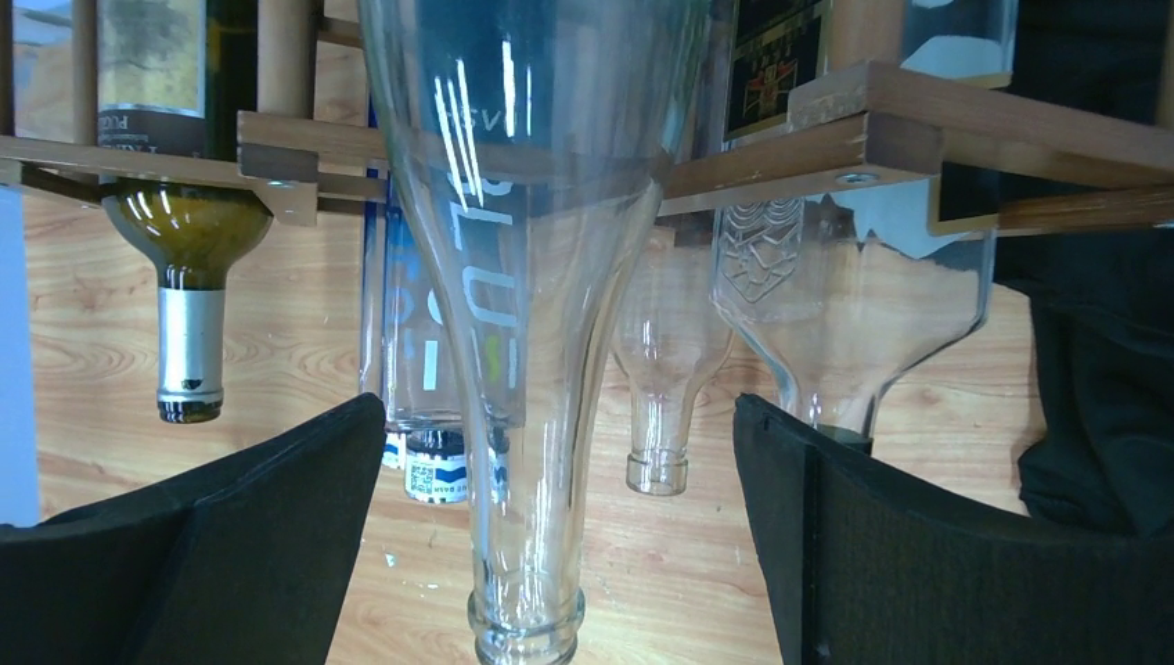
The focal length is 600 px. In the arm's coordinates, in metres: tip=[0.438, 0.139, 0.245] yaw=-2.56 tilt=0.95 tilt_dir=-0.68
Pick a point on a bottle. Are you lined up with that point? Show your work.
Bottle: at (177, 45)
Spot straight below the gripper: (557, 407)
Gap right in the picture ≈ -0.201 m
Gap up in the picture ≈ 0.146 m
Picture right, in the arm's axes = (cos(yaw), sin(yaw)) = (cos(-2.56), sin(-2.56)) = (-0.836, -0.549)
Picture up, in the arm's axes = (-sin(yaw), cos(yaw)) = (0.549, -0.836)
Move = gap right × picture right + gap up × picture up = -0.201 × (-0.836, -0.549) + 0.146 × (0.549, -0.836) = (0.248, -0.012) m
New position = tip + move = (0.438, 0.139) + (0.248, -0.012) = (0.686, 0.127) m
Distance to move = √(0.248² + (-0.012)²) = 0.248 m
Lined up (within 0.02 m)? 0.248 ≥ 0.02, so no
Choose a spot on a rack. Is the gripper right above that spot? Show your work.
Rack: at (886, 121)
Spot straight below the gripper: (557, 407)
Gap right in the picture ≈ 0.073 m
Gap up in the picture ≈ 0.054 m
Picture right, in the arm's axes = (cos(yaw), sin(yaw)) = (cos(-2.56), sin(-2.56)) = (-0.836, -0.549)
Picture up, in the arm's axes = (-sin(yaw), cos(yaw)) = (0.549, -0.836)
Move = gap right × picture right + gap up × picture up = 0.073 × (-0.836, -0.549) + 0.054 × (0.549, -0.836) = (-0.031, -0.085) m
New position = tip + move = (0.438, 0.139) + (-0.031, -0.085) = (0.407, 0.054) m
Distance to move = √((-0.031)² + (-0.085)²) = 0.090 m
Lined up (within 0.02 m)? 0.090 ≥ 0.02, so no
